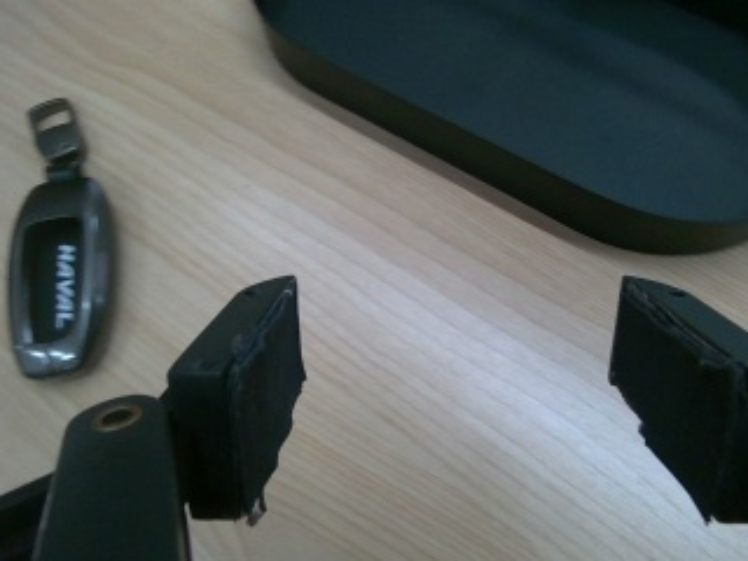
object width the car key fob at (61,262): 0.040 m
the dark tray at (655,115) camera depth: 0.242 m
